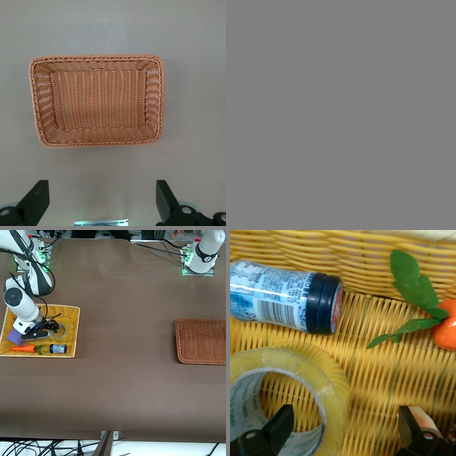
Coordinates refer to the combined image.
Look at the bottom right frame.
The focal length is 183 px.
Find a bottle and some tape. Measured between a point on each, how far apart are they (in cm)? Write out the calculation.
Bottle: pixel (278, 295), depth ≈ 12.6 cm
Tape: pixel (331, 388), depth ≈ 13.6 cm
Difference across the image ≈ 7.5 cm
Depth difference = 13.6 − 12.6 = 1.0 cm
Distance = √(difference across the image² + depth difference²) = √(7.5² + 1.0²) = 7.6 cm
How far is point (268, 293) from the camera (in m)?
0.126
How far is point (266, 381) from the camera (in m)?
0.187
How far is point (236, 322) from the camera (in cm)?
17.6
